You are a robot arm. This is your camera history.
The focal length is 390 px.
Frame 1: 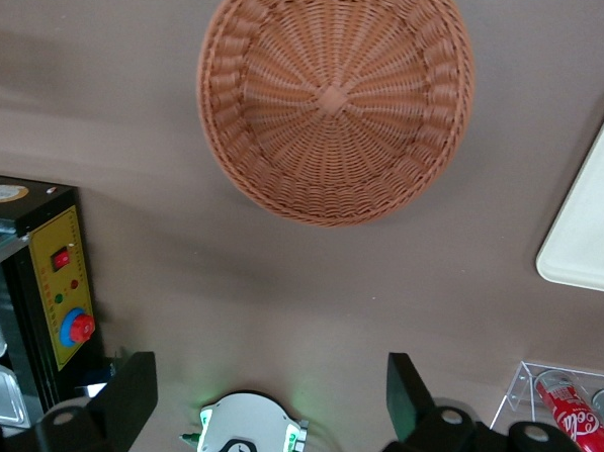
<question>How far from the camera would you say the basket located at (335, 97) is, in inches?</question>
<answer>18.0 in.</answer>
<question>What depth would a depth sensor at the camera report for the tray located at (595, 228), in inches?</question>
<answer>19.8 in.</answer>
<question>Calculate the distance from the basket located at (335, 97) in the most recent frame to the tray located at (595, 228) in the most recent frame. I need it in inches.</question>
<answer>14.8 in.</answer>
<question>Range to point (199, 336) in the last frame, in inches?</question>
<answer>25.9 in.</answer>
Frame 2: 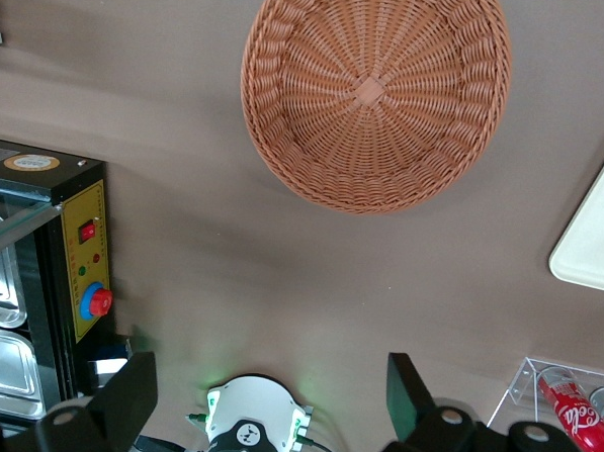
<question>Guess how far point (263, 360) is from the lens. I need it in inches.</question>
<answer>27.5 in.</answer>
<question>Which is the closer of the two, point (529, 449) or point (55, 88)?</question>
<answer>Point (529, 449).</answer>
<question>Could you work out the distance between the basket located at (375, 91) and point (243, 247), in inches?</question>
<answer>11.6 in.</answer>
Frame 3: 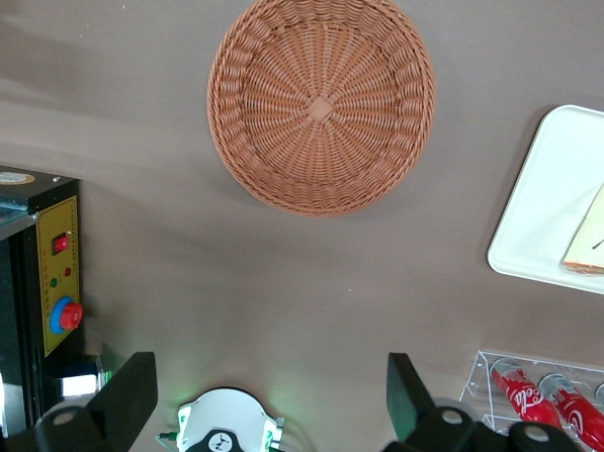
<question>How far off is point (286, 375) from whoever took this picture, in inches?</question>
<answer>28.2 in.</answer>
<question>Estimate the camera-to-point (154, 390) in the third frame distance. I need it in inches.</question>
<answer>5.8 in.</answer>
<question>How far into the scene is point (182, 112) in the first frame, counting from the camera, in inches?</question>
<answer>19.6 in.</answer>
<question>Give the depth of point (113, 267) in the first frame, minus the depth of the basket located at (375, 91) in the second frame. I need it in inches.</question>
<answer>5.6 in.</answer>
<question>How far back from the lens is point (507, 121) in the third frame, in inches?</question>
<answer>22.0 in.</answer>
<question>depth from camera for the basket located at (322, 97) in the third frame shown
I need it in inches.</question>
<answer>21.3 in.</answer>
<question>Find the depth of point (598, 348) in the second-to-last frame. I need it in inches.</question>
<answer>24.1 in.</answer>
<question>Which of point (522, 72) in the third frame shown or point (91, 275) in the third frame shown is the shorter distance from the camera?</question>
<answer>Point (522, 72) in the third frame shown.</answer>
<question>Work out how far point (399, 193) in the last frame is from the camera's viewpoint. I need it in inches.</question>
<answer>23.5 in.</answer>
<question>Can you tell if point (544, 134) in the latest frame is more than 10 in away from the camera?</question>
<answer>Yes.</answer>
